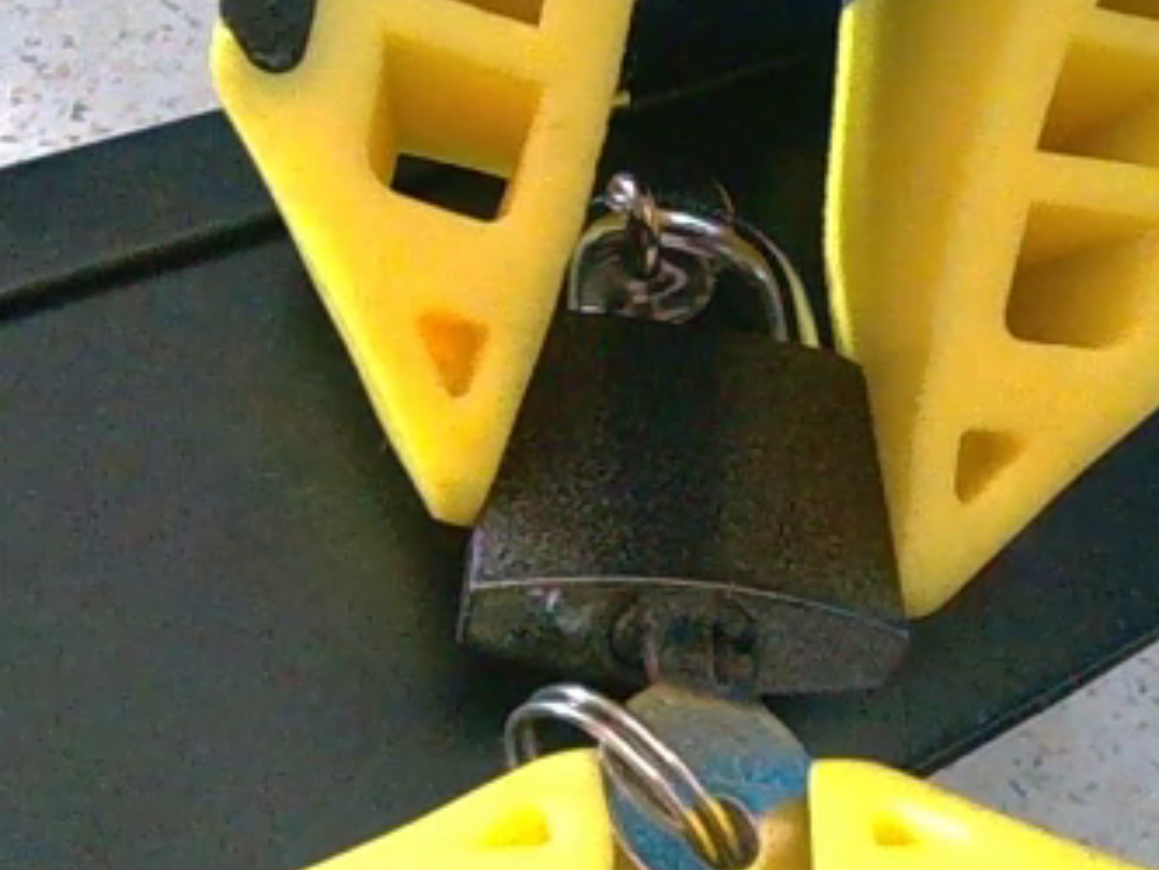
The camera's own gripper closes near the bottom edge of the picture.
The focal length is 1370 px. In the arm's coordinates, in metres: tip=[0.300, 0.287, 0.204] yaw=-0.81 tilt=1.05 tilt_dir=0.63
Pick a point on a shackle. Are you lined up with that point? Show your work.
Shackle: at (687, 252)
Going straight down, the gripper lands at: (718, 829)
Error right in the image ~ 0.001 m
Error up in the image ~ 0.057 m
Image right, in the arm's axes = (cos(yaw), sin(yaw)) = (cos(-0.81), sin(-0.81)) = (0.689, -0.724)
Image up, in the arm's axes = (-sin(yaw), cos(yaw)) = (0.724, 0.689)
Move = error right * image right + error up * image up = 0.001 * (0.689, -0.724) + 0.057 * (0.724, 0.689) = (0.042, 0.039) m
New position = tip + move = (0.300, 0.287) + (0.042, 0.039) = (0.342, 0.326) m
Length of the move = sqrt(0.042**2 + 0.039**2) = 0.057 m
Lined up (within 0.02 m)? 0.057 >= 0.02, so no
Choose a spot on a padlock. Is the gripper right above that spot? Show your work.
Padlock: at (687, 485)
Going straight down, the gripper lands at: (718, 829)
Error right in the image ~ -0.003 m
Error up in the image ~ 0.023 m
Image right, in the arm's axes = (cos(yaw), sin(yaw)) = (cos(-0.81), sin(-0.81)) = (0.689, -0.724)
Image up, in the arm's axes = (-sin(yaw), cos(yaw)) = (0.724, 0.689)
Move = error right * image right + error up * image up = -0.003 * (0.689, -0.724) + 0.023 * (0.724, 0.689) = (0.015, 0.018) m
New position = tip + move = (0.300, 0.287) + (0.015, 0.018) = (0.315, 0.305) m
Length of the move = sqrt(0.015**2 + 0.018**2) = 0.023 m
Lined up (within 0.02 m)? 0.023 >= 0.02, so no
